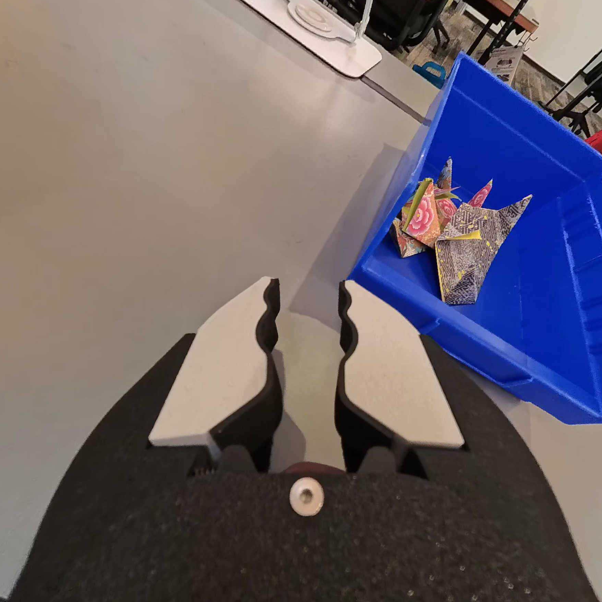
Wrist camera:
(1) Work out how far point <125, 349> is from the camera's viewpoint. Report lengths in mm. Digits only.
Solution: 154
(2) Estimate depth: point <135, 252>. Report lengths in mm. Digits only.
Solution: 182
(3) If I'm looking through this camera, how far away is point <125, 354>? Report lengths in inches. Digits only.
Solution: 6.0
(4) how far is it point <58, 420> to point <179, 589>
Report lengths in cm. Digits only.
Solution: 13.4
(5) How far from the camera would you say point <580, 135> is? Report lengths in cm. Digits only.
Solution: 343.2
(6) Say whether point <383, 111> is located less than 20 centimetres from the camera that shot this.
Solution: No
